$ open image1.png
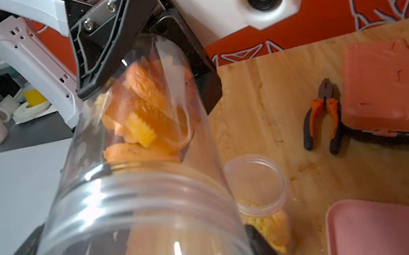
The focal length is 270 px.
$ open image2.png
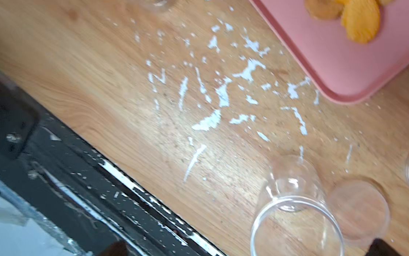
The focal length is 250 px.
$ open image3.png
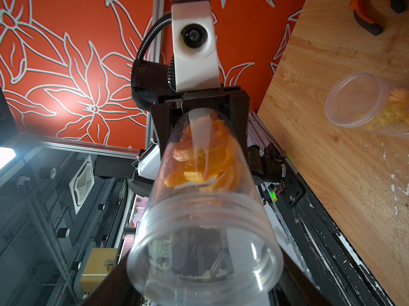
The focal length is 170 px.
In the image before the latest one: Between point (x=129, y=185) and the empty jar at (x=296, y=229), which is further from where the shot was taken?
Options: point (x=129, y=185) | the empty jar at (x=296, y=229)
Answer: point (x=129, y=185)
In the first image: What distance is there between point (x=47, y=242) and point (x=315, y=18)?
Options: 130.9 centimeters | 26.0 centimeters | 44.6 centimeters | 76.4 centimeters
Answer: 76.4 centimeters
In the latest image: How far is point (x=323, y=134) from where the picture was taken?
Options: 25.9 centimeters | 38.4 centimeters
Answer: 38.4 centimeters
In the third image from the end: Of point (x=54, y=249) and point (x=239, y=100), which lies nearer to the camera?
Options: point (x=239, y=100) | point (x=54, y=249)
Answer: point (x=54, y=249)
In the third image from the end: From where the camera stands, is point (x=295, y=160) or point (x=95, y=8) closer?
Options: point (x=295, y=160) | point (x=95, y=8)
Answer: point (x=95, y=8)
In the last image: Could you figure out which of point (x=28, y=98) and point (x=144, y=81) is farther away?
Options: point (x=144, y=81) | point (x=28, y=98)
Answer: point (x=28, y=98)
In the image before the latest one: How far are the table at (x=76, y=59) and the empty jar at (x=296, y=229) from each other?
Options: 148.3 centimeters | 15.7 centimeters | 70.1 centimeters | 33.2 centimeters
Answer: 33.2 centimeters
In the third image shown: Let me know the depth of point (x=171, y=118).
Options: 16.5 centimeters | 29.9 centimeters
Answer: 16.5 centimeters
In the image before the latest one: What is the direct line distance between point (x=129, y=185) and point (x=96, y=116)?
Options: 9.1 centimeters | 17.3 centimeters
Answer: 9.1 centimeters
